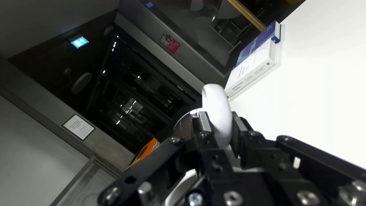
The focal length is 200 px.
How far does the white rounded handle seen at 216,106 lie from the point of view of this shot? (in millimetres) I'd say 156 mm.
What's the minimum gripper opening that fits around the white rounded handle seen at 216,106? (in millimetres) Maybe 18 mm.
